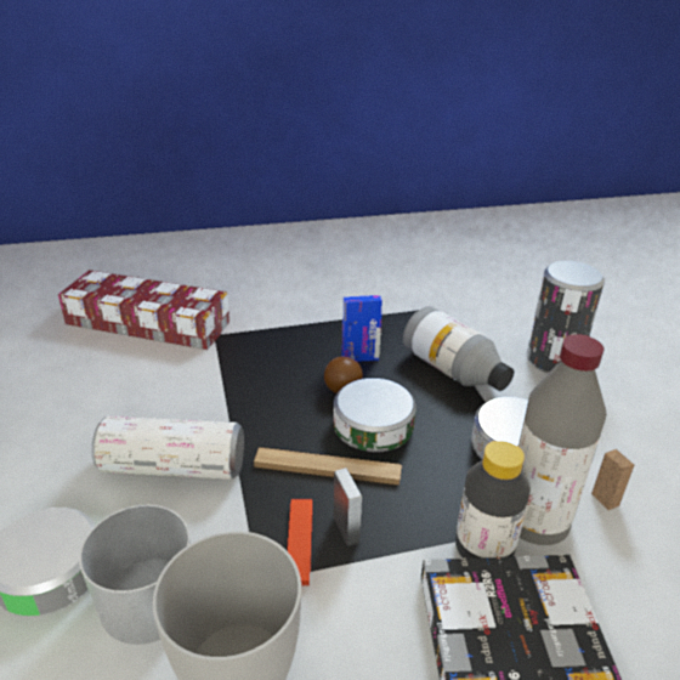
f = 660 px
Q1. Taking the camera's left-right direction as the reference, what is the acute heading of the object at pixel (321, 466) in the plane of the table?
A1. 9°

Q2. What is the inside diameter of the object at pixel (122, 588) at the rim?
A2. 7.6 centimeters

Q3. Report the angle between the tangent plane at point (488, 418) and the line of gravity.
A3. 90°

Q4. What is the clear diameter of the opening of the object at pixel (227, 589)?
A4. 9.0 centimeters

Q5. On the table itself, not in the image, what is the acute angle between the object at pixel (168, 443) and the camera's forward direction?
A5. 87°

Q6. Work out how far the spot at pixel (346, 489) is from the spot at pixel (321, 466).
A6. 9.6 centimeters

